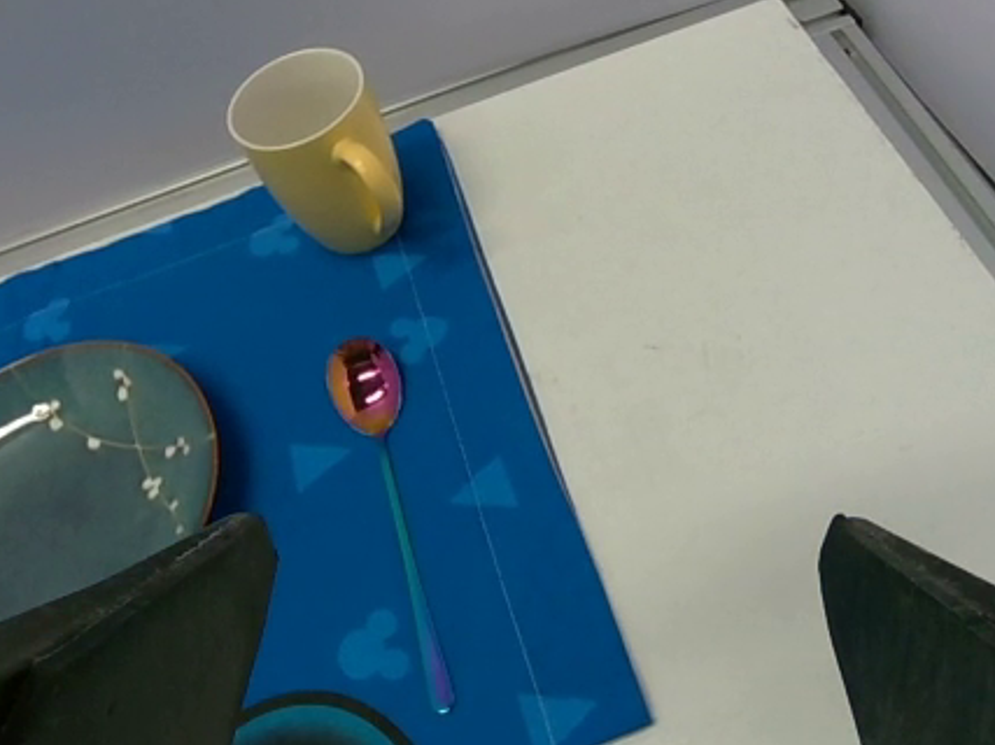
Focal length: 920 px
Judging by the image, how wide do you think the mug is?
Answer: 7.2 cm, roughly.
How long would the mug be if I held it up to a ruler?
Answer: 11.6 cm.
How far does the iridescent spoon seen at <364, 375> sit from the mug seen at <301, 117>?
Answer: I get 16.3 cm.
